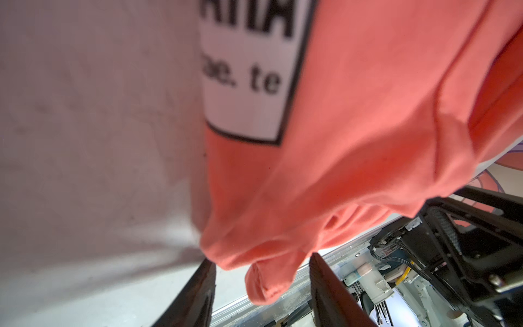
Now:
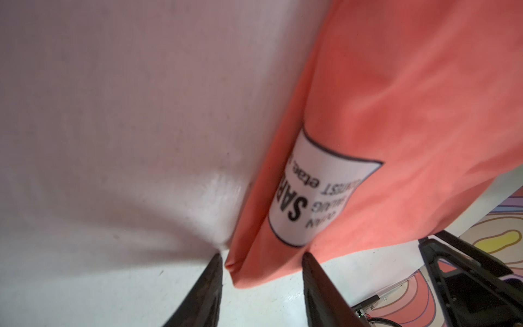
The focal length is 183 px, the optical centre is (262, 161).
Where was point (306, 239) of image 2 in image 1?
moved
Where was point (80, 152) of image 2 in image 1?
out of view
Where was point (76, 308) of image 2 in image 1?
out of view
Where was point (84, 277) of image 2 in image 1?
out of view
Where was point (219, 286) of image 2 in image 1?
on the gripper
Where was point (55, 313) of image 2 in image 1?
out of view
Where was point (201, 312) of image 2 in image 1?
on the gripper
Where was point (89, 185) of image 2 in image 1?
out of view
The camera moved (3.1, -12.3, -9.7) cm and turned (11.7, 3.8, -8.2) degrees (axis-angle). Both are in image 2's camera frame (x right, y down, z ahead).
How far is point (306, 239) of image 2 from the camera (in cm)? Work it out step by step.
In image 1: it moved, so can't triangulate
Estimated depth ≈ 6.4 cm
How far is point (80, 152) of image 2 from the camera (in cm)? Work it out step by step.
In image 1: out of view, so can't triangulate
Estimated depth ≈ 4.5 cm
